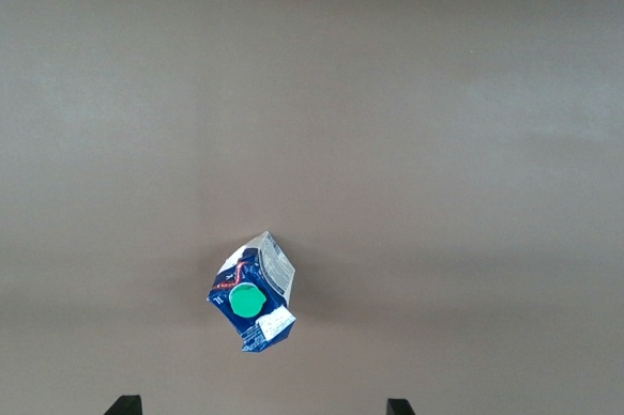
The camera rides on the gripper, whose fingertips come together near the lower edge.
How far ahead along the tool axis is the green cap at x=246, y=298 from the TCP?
around 23.6 centimeters
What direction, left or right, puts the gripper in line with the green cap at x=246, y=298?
left
